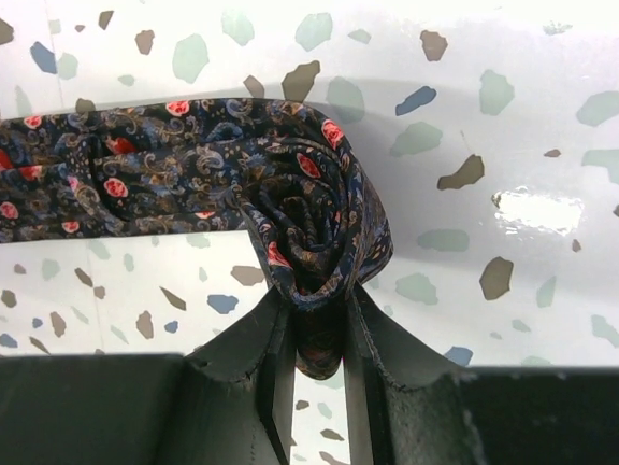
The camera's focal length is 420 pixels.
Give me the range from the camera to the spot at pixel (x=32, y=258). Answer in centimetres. 26.2 cm, roughly.
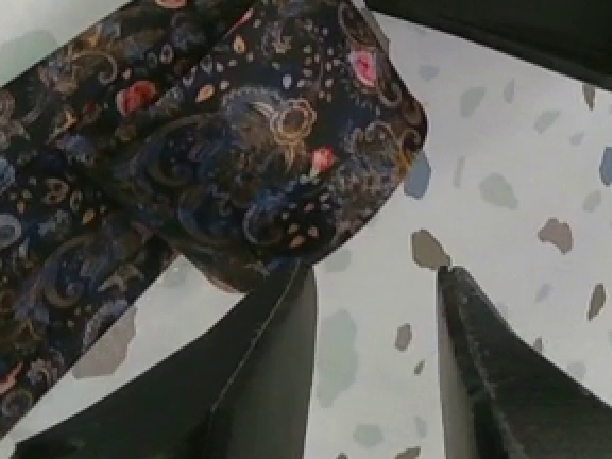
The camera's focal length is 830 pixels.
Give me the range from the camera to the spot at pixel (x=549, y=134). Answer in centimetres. 29.8 cm, roughly.
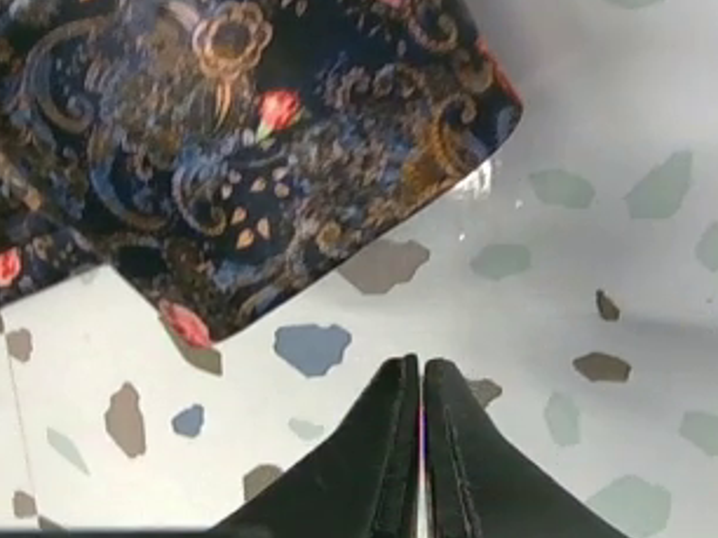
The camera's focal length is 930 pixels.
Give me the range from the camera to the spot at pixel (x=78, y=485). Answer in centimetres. 24.4 cm, roughly.
